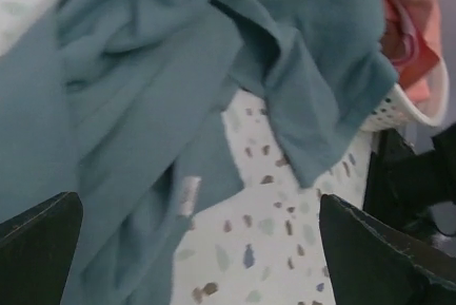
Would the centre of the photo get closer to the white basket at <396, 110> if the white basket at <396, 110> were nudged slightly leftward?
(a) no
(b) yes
(b)
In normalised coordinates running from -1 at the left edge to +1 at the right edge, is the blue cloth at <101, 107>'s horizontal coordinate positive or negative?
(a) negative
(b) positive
(a)
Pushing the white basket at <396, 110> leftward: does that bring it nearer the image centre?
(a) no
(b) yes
(b)
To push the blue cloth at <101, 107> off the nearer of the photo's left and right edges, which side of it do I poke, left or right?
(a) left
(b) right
(b)
